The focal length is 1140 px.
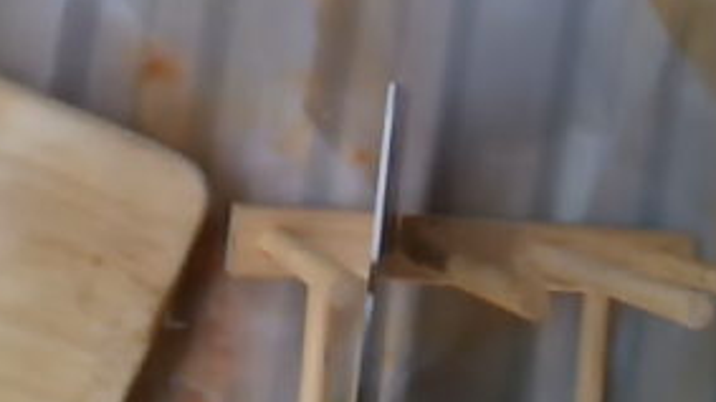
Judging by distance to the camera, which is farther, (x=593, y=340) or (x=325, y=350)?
(x=593, y=340)

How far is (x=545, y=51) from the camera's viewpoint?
1.250 ft

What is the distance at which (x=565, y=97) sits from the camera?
0.385m

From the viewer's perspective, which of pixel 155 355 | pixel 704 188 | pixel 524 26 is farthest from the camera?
pixel 704 188

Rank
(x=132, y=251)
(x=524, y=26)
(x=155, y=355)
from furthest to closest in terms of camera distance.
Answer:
(x=524, y=26)
(x=155, y=355)
(x=132, y=251)

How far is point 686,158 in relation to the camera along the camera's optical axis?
40.0cm

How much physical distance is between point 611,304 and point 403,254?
0.290 ft

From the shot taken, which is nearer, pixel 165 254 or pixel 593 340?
pixel 165 254

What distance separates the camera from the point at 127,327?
0.332m

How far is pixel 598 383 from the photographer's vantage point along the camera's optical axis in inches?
15.59

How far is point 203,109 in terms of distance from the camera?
35.1 cm

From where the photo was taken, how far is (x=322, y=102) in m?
0.361

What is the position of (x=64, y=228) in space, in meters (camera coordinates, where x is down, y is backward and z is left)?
(0.008, -0.324, 0.083)

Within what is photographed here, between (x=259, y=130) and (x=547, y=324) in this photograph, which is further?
(x=547, y=324)

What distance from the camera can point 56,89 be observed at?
338 millimetres

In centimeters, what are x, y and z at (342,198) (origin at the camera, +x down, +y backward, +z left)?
(-0.1, -36.7, 0.5)

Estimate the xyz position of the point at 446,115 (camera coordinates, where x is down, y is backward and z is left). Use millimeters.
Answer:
(-28, -373, -29)

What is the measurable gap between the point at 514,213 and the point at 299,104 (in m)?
0.083

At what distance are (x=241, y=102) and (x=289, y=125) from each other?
17 mm

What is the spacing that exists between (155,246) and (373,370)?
8.8 centimetres

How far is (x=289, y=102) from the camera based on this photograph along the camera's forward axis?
35.8 centimetres

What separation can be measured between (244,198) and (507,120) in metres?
0.092

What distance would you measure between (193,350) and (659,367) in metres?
0.164
